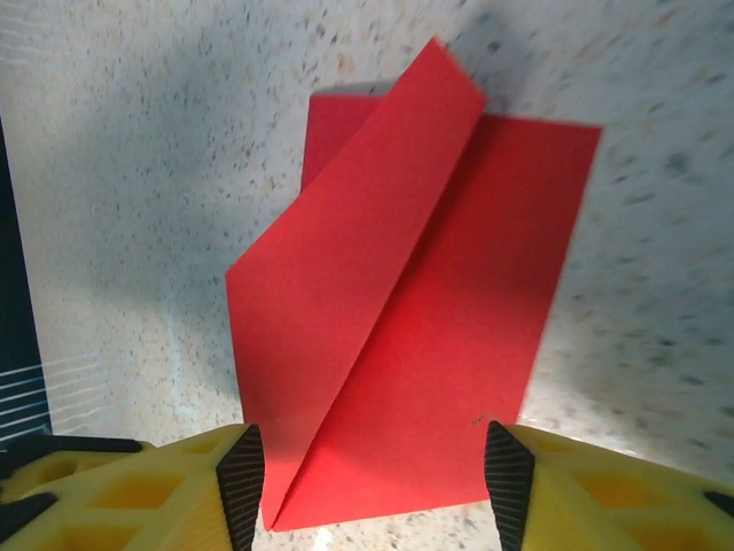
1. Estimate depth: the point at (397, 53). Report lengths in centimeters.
12.4 centimeters
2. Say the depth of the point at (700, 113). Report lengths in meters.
0.080 meters
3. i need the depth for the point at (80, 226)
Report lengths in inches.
14.7 inches
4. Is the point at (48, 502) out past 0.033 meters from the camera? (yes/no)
yes
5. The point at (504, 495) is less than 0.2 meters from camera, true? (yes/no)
yes
